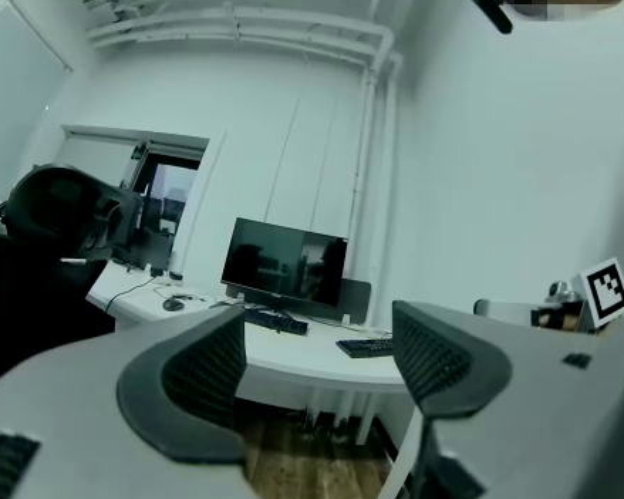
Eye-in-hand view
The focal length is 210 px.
Question: Compare the depth of point (x=209, y=132) and the black monitor at (x=283, y=267). Which is farther? (Use "skip" if it's out of view.)
Answer: Point (x=209, y=132).

Question: Point (x=209, y=208): less than 60 centimetres from camera? Reply YES or NO.
Answer: NO.

